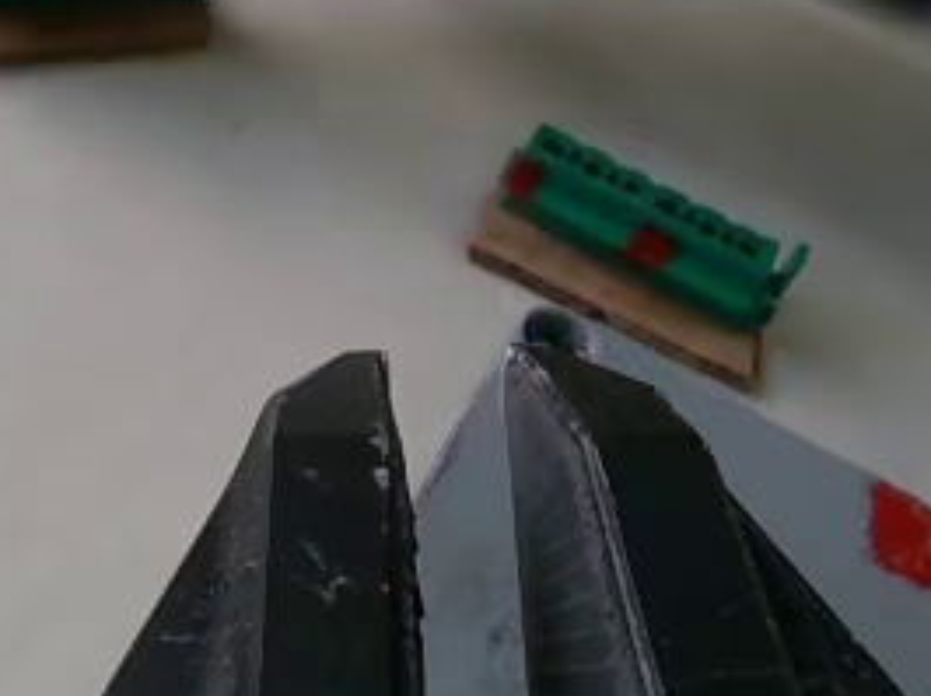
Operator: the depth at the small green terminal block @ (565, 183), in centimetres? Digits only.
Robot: 22
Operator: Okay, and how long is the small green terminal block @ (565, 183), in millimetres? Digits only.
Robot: 49
